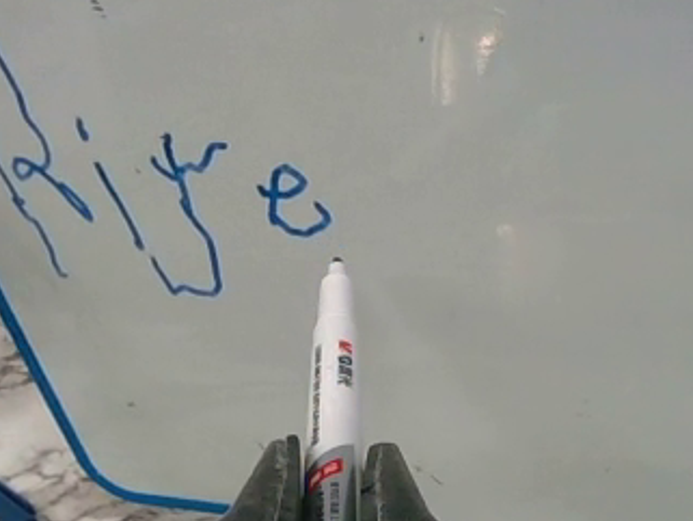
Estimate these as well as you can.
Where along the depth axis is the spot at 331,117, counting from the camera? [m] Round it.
0.21 m
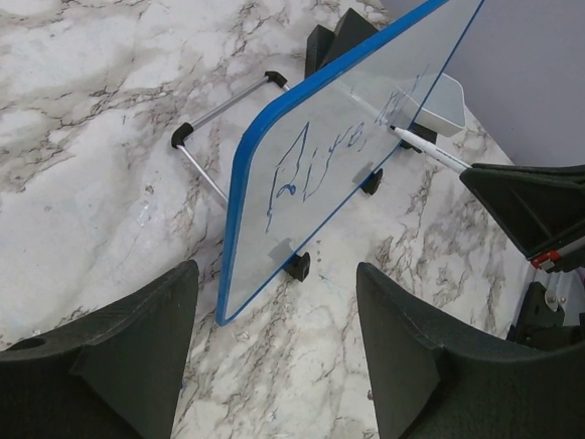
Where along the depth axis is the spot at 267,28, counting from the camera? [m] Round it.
0.45 m
